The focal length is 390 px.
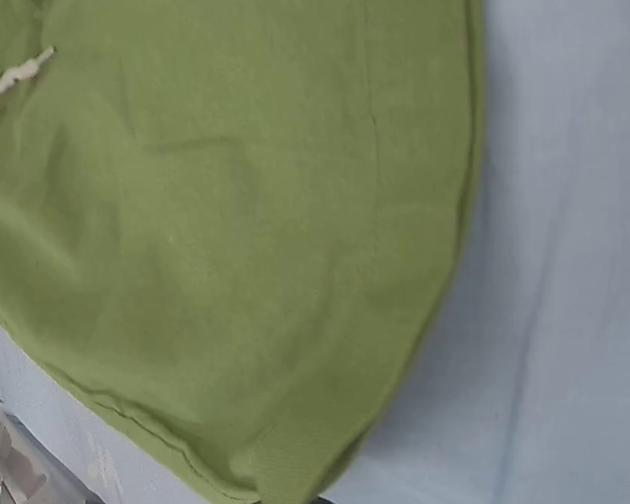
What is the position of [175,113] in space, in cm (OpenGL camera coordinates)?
(-4.6, 4.7, -12.6)

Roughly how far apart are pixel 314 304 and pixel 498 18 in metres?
0.075

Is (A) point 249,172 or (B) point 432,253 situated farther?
(A) point 249,172

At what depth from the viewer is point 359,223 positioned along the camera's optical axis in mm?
89

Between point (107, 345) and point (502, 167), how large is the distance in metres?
0.145

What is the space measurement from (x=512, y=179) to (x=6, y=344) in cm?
42.2

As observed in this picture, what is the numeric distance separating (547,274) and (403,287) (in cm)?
2.9

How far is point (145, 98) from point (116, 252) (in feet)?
0.203

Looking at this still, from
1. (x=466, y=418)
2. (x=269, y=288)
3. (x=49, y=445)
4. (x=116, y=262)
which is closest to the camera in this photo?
(x=466, y=418)

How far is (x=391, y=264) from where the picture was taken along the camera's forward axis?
0.277 feet

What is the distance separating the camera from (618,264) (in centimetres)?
6.1

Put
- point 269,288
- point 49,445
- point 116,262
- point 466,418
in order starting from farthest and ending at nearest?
point 49,445 → point 116,262 → point 269,288 → point 466,418

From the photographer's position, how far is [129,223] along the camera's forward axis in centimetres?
14.5

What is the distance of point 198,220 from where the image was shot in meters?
0.121

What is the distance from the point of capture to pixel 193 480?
0.117 metres

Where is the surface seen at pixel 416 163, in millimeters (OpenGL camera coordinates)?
(21, 18, -81)

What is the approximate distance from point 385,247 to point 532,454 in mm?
53

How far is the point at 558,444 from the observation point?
0.066 metres

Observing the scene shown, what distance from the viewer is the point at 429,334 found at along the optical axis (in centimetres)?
8.2

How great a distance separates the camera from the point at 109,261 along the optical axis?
0.495 feet

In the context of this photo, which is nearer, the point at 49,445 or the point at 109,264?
the point at 109,264

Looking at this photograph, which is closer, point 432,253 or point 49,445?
point 432,253

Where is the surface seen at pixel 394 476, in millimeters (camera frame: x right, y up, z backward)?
(21, -54, -87)
